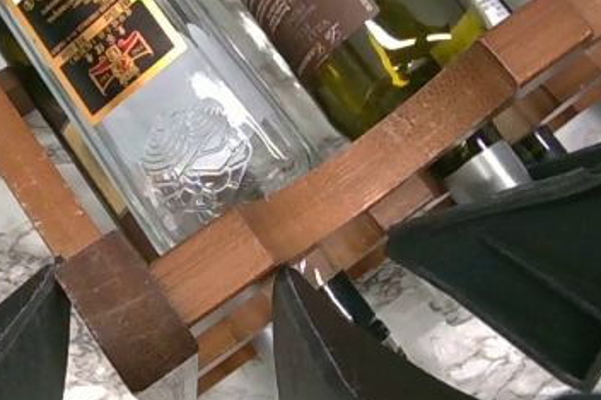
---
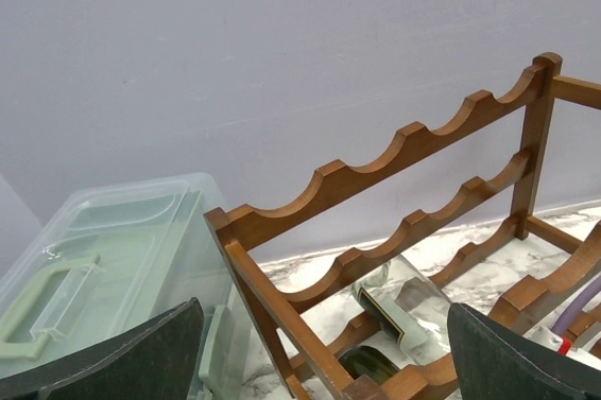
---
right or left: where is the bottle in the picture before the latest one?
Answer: left
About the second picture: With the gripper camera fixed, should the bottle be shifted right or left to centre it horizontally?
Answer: left
